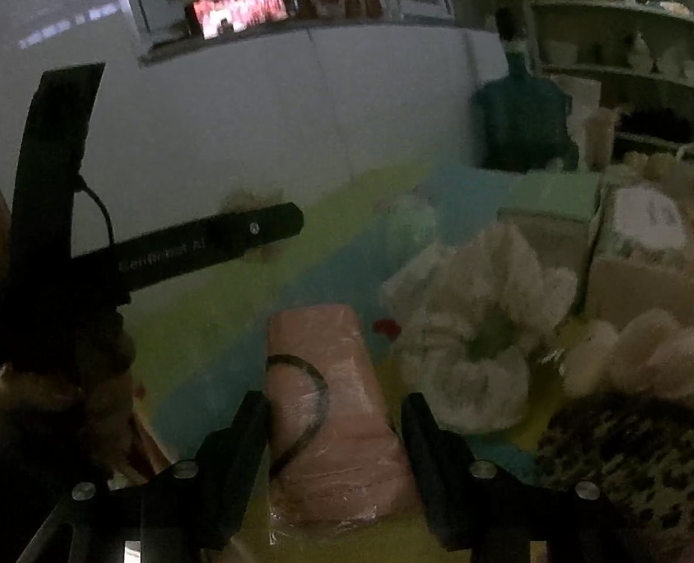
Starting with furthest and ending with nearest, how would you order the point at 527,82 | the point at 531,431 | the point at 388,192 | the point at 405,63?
the point at 527,82
the point at 405,63
the point at 388,192
the point at 531,431

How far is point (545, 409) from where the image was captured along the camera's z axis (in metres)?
0.161

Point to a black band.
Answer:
[321,395]

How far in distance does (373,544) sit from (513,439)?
0.283 ft

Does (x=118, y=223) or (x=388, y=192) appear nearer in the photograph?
(x=118, y=223)

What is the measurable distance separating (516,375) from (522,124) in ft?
2.991

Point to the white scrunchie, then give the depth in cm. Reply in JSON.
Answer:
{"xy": [468, 352], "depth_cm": 16.1}

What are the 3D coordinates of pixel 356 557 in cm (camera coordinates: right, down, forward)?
(0.5, 12.2, 12.4)

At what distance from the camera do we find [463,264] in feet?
0.540

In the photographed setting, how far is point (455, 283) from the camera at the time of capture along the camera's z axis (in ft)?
0.540

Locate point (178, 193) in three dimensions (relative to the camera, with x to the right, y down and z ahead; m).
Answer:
(-0.182, -0.098, 0.352)

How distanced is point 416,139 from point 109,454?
0.717 m

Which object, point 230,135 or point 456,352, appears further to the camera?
point 230,135

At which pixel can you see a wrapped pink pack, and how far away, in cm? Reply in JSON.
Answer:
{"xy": [340, 416], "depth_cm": 10.5}

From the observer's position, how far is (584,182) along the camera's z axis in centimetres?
22.6

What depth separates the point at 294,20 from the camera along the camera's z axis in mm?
404

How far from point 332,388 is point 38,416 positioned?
123 mm

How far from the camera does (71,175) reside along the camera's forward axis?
0.103 metres

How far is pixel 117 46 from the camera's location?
9.99 inches

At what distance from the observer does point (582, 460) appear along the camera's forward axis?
0.119m

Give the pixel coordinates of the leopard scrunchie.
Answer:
(643, 462)
